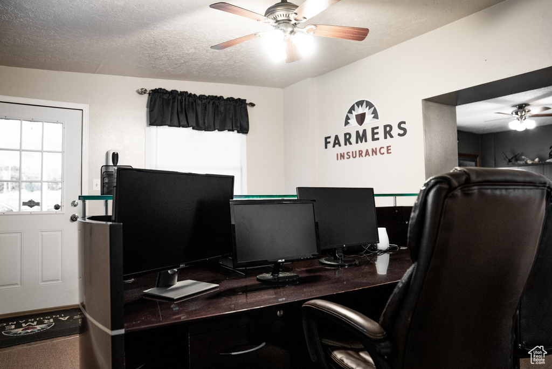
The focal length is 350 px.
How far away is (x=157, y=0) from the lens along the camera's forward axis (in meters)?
2.67

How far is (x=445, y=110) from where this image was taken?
3.70 metres

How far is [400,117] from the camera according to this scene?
3.69m

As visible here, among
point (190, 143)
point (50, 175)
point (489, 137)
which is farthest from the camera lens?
point (489, 137)

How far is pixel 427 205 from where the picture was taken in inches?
34.2

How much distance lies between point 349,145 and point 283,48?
1.72m

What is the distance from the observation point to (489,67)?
117 inches

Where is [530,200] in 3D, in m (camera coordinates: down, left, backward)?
(0.04, -0.69, -0.95)

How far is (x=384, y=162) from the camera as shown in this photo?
3846mm

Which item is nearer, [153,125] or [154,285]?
[154,285]

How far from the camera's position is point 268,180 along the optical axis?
4992 mm

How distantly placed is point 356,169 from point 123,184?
3.32m

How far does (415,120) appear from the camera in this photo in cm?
355

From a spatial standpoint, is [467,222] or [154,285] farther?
[154,285]

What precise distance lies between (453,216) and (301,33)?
7.66ft

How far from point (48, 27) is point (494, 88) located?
3.93m

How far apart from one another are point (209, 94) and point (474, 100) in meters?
3.12

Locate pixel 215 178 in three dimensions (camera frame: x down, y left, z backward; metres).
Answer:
(-0.03, 0.27, -1.58)

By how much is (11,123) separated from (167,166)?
5.41 ft

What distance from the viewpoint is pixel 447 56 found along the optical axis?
326cm

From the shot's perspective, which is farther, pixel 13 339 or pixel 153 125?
pixel 153 125

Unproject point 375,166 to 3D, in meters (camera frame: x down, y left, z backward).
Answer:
(-0.20, -1.12, -3.94)

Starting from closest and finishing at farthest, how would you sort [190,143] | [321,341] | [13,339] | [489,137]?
[321,341] < [13,339] < [190,143] < [489,137]
